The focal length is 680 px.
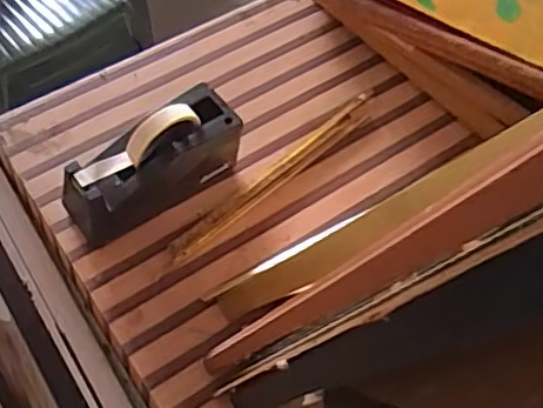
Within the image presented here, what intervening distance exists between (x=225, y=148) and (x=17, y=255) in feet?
0.949

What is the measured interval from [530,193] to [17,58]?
117.3 cm

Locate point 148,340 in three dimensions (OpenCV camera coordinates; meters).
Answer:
(-0.129, 0.142, 0.705)

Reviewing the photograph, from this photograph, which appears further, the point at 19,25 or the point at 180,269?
the point at 19,25

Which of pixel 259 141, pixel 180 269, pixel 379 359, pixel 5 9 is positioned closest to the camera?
pixel 379 359

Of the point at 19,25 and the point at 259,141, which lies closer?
the point at 259,141

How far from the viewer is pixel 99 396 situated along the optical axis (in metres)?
0.744

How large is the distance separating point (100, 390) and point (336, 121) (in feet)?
1.434

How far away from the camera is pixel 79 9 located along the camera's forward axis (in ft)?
4.370

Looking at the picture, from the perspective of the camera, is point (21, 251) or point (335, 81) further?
point (335, 81)

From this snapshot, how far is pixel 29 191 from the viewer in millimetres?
774

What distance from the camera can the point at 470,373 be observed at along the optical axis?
623mm

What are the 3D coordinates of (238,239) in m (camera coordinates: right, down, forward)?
(-0.040, 0.039, 0.780)

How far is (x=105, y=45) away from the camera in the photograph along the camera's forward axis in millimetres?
1295

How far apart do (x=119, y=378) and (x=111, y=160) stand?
0.251 meters

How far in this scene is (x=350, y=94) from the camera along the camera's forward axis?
3.016ft

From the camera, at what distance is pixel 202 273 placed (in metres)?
0.749

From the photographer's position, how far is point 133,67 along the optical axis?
87.5 cm

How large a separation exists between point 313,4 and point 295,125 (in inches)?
9.03

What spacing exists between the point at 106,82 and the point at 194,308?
32.7 centimetres

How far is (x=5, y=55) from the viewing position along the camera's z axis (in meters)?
1.204

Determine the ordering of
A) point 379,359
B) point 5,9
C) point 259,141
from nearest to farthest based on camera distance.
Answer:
point 379,359
point 259,141
point 5,9

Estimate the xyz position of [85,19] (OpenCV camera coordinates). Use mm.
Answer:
(-366, -366, 1287)
